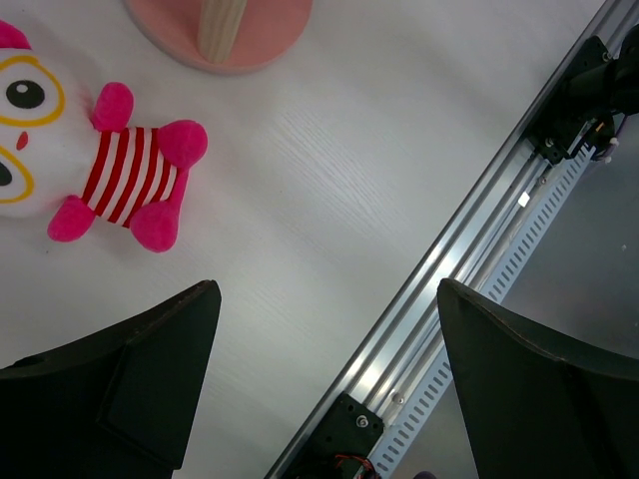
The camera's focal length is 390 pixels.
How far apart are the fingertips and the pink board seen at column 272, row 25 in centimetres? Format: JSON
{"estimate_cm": 32.1}
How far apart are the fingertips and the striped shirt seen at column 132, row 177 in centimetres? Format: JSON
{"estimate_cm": 22.1}
